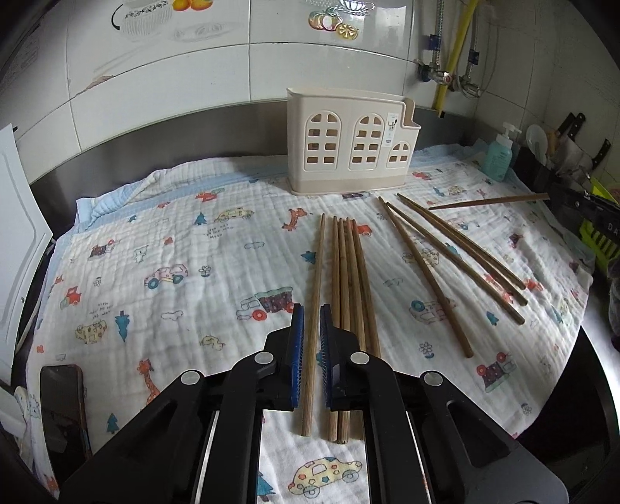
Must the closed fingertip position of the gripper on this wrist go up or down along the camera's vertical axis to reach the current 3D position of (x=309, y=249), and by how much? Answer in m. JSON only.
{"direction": "up", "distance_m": 0.036}

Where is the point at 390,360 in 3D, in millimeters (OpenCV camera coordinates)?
(62, 88, 171)

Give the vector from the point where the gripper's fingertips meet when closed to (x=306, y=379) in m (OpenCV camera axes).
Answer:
(-0.004, 0.061, 0.029)

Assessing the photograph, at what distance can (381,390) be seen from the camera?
63 mm

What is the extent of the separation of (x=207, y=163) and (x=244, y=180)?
0.07m

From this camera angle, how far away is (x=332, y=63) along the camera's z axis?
33.8 centimetres

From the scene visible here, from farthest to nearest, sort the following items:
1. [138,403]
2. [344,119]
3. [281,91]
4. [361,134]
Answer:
[281,91] → [361,134] → [344,119] → [138,403]

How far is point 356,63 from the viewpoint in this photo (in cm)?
35.1

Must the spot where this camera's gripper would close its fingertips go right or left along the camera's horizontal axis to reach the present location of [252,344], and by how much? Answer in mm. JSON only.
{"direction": "left", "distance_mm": 48}

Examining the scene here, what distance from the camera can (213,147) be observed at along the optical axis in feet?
1.14

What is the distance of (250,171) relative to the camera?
365 millimetres

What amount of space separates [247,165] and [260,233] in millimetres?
168

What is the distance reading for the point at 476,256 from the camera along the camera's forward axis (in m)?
0.26

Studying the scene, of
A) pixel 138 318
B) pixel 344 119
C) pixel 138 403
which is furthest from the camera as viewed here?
pixel 344 119

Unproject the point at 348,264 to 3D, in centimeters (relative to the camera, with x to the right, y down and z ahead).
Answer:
(3.6, 1.4, 24.0)

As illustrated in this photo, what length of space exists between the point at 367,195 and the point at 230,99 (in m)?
0.28

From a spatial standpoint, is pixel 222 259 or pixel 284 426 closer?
pixel 284 426

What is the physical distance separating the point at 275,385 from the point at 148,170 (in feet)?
1.34

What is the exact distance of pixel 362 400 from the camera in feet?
0.22

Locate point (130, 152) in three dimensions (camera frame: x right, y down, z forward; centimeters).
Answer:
(-30.0, -16.1, 28.4)

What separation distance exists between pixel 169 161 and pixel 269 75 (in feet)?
0.73

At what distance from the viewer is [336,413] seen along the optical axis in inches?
5.46

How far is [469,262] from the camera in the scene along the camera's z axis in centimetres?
25.1

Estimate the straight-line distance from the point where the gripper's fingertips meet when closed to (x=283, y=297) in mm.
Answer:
84

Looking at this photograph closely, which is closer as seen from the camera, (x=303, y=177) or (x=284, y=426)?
(x=284, y=426)

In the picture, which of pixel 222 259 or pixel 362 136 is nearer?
pixel 222 259

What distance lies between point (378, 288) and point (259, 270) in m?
0.12
